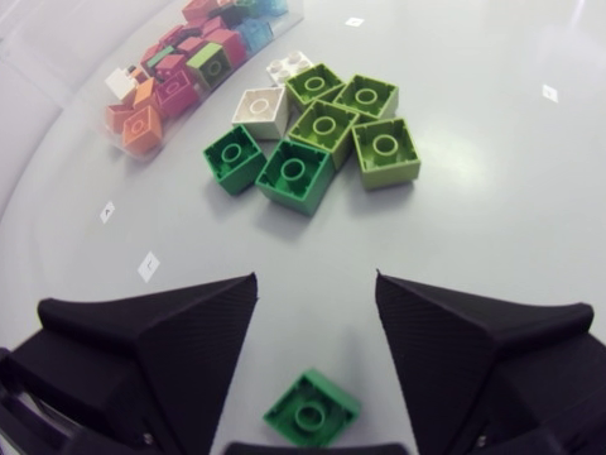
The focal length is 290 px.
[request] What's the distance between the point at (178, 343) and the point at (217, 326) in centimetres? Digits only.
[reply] 2.0
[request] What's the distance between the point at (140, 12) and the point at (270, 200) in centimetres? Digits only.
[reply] 55.5
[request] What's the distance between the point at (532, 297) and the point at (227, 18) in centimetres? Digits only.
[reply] 29.0
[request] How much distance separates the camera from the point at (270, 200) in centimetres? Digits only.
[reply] 17.5
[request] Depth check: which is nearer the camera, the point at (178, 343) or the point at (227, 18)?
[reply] point at (178, 343)
